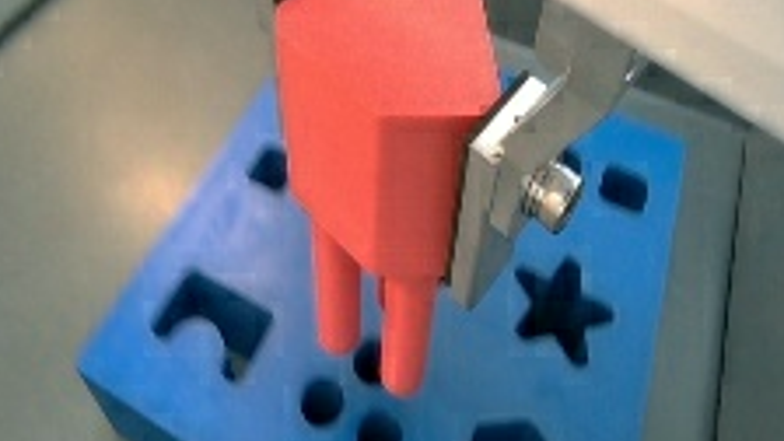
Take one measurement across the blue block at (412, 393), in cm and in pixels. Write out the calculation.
Actual size ≈ 23.9 cm
Endpoints: (91, 342), (637, 430)
Size in the image = sqrt((637 - 91)^2 + (430 - 342)^2) = 553 px
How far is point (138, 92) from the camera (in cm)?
40.1
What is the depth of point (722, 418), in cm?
26.9
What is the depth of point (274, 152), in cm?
30.6
